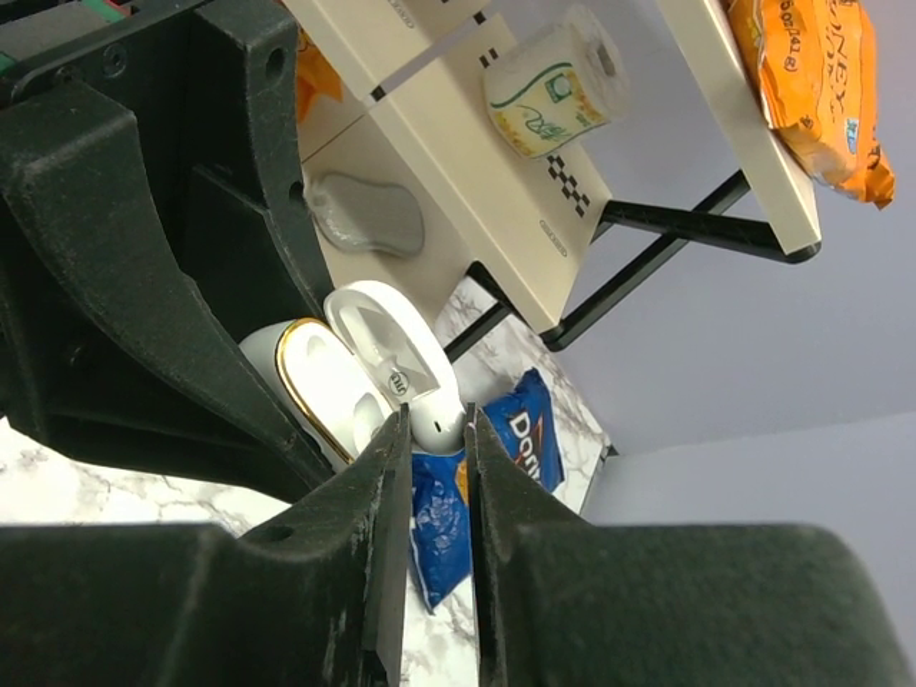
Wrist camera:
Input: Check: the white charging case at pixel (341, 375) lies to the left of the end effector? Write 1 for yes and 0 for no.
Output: 1
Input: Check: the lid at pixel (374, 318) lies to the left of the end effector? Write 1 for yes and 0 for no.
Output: 1
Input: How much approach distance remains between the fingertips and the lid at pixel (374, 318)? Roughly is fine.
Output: ~2cm.
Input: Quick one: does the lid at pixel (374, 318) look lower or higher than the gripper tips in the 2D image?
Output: Higher.
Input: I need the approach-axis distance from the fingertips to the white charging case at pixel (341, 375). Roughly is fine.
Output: ~1cm.
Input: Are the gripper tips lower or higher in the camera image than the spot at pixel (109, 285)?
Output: Lower.
